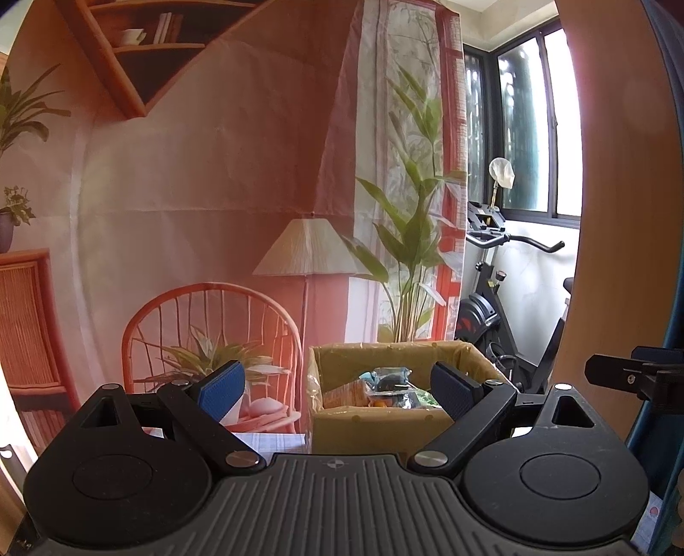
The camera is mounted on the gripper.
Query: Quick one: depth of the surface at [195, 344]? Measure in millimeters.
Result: 606 millimeters
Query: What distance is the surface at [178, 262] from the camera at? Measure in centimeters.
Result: 55.7 centimeters
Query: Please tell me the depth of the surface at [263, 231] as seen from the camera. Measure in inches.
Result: 24.4 inches
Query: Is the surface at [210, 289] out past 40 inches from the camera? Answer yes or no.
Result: no
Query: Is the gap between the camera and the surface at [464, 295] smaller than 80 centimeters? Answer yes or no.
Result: no
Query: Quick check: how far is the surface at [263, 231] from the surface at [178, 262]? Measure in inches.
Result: 7.1 inches
